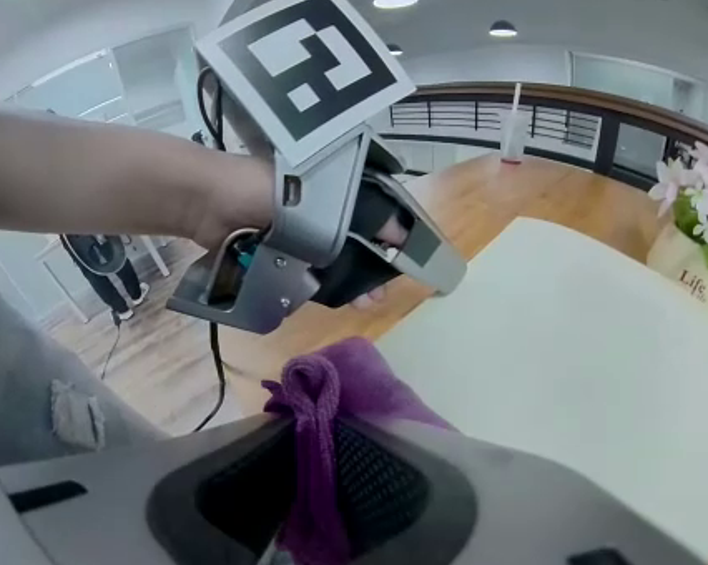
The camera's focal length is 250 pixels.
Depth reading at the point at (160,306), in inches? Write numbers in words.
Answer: Seventy-one inches
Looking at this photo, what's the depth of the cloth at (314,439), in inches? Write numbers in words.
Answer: Four inches
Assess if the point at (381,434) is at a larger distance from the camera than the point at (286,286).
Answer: No
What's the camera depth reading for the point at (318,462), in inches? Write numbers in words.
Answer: Four inches
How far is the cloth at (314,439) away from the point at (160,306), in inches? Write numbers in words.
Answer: Ninety-five inches
